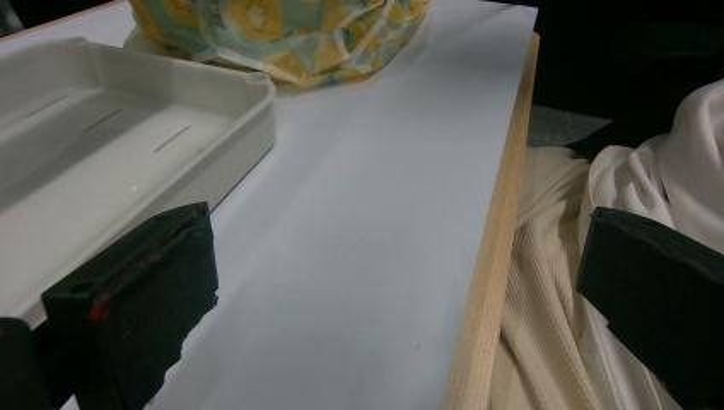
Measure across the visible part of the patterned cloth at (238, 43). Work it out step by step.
True size ≈ 25.7 cm
Endpoints: (127, 43), (405, 43)
Size in pixels = 405 - 127 = 278 px
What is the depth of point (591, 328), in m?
0.192
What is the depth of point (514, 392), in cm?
18.9
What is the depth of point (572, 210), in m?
0.269
